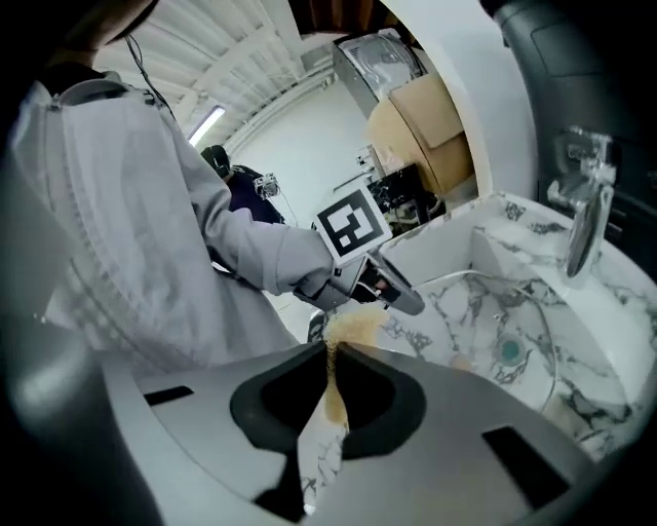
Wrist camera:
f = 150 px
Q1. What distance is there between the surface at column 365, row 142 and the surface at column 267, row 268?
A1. Approximately 3.37 m.

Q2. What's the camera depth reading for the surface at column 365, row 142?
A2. Approximately 2.46 m.

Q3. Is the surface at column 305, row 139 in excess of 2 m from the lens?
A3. Yep.

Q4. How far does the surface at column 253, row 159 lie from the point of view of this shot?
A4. Approximately 2.51 m.

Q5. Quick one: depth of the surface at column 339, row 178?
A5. Approximately 2.78 m.

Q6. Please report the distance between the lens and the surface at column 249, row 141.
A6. Approximately 2.33 m.

